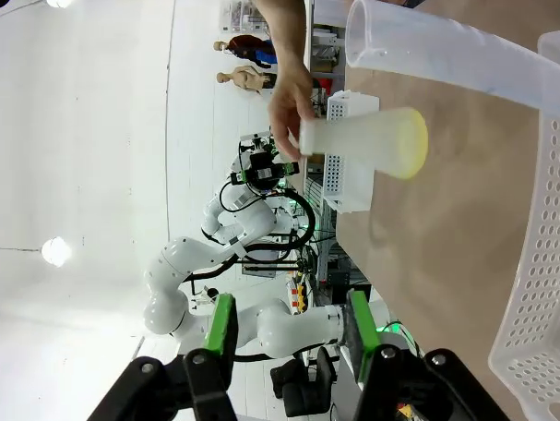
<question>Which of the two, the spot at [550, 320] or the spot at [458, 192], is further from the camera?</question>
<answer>the spot at [458, 192]</answer>
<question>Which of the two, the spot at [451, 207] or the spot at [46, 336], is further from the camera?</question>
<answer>the spot at [46, 336]</answer>
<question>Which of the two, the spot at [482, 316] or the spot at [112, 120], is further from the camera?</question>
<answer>the spot at [112, 120]</answer>
